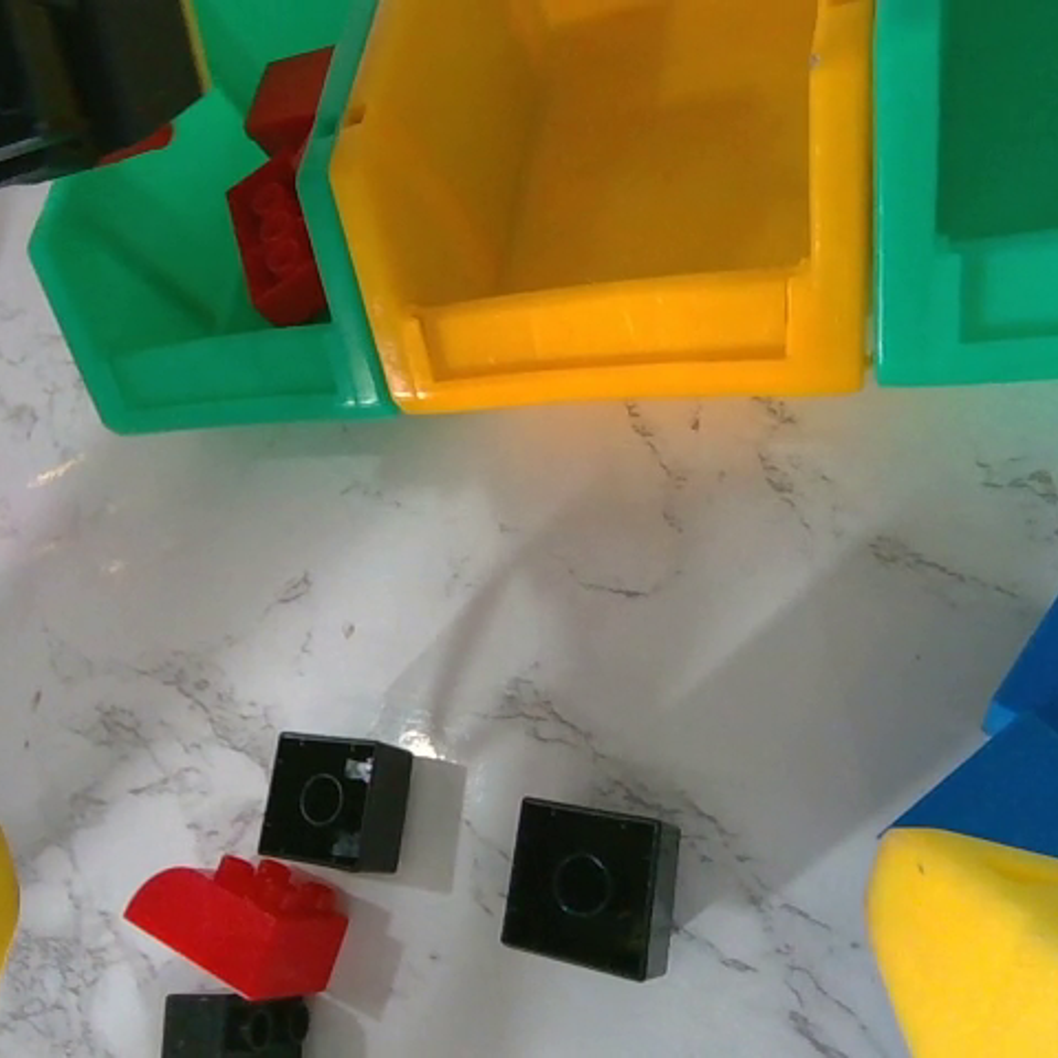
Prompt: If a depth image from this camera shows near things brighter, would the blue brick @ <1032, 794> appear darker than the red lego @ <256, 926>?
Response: no

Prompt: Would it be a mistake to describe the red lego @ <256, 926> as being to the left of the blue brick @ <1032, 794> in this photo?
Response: no

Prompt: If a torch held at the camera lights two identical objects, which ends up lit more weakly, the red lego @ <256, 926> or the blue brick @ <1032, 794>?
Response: the red lego

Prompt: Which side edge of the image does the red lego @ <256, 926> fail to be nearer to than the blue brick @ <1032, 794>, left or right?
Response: right

